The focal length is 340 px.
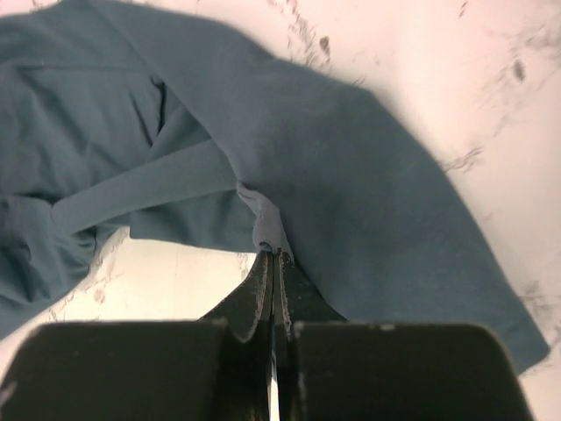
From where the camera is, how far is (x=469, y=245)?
0.687 ft

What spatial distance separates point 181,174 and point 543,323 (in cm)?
25.4

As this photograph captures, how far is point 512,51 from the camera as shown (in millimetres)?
217

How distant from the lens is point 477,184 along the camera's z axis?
220 mm

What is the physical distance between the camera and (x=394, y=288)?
8.47 inches

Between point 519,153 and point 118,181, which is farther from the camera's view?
point 118,181

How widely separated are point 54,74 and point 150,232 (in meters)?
0.187

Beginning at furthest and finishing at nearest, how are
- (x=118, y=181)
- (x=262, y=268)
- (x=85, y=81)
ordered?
1. (x=85, y=81)
2. (x=118, y=181)
3. (x=262, y=268)

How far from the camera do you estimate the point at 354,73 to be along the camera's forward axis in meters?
0.246

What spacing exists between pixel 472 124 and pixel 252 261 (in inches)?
7.12

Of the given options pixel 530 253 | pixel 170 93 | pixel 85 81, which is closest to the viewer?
pixel 530 253

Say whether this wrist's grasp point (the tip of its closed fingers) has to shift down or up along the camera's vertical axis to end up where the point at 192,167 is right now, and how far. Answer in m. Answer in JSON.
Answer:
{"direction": "up", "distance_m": 0.052}

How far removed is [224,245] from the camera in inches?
10.35

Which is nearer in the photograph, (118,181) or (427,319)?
(427,319)

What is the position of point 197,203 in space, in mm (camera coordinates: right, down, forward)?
(-62, -6, 263)

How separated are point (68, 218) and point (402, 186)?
0.798 ft

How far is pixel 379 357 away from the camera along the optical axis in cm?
3.2

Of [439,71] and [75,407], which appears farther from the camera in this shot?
[439,71]

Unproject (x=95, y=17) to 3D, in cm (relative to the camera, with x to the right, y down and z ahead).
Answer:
(-16.1, -17.1, 29.9)

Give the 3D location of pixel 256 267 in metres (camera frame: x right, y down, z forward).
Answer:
(-0.008, 0.020, 0.122)

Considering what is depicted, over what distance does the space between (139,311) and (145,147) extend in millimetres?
140

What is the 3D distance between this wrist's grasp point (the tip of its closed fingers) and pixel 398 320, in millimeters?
112

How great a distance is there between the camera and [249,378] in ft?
0.168

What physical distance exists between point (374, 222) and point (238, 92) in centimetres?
12.9

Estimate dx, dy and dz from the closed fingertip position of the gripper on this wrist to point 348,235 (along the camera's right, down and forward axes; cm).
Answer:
(4.7, -0.5, 7.3)

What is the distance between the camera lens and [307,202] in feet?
0.734

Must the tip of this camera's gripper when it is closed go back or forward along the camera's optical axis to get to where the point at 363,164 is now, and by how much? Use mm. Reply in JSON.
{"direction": "forward", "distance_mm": 75}
